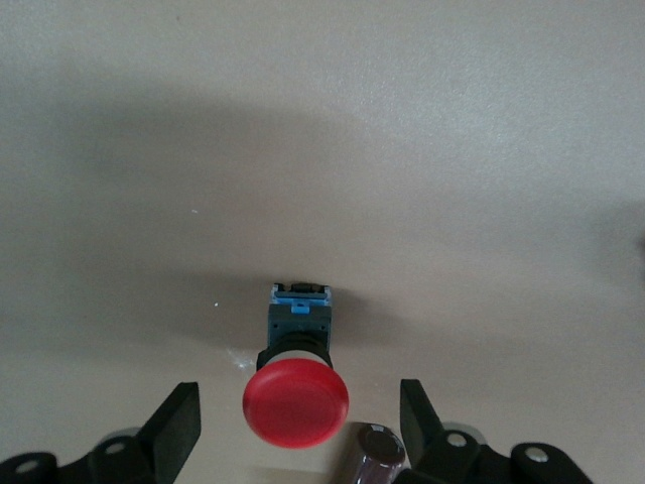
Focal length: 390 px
### Along the viewing direction, how far away is the spot at pixel 355,382?
Options: 0.455 m | 0.918 m | 0.226 m
0.226 m

### Checking: how far is the red button located at 296,406 from my camera right now?
Options: 0.049 m | 0.083 m | 0.139 m
0.139 m

### Can you estimate how far the spot at pixel 355,382 is from the spot at pixel 561,251?
Options: 0.079 m | 0.134 m | 0.046 m
0.134 m

### whats closer to the camera the spot at pixel 16,98 or the spot at pixel 54,448
Options: the spot at pixel 16,98 | the spot at pixel 54,448
the spot at pixel 16,98

